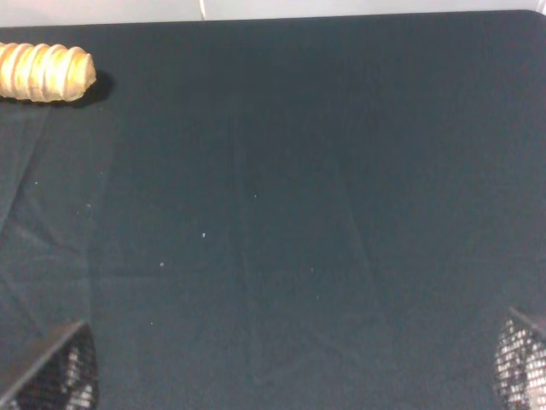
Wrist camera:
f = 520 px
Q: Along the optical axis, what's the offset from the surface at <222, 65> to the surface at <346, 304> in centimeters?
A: -19.6 cm.
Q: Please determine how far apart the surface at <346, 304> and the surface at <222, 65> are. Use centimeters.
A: 32.7 cm.
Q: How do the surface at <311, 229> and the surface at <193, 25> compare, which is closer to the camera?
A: The surface at <311, 229>.
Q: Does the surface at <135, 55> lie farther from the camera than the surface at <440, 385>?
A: Yes.
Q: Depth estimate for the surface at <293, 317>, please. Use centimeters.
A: 39.1 cm.
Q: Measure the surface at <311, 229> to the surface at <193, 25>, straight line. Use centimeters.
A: 34.4 cm.
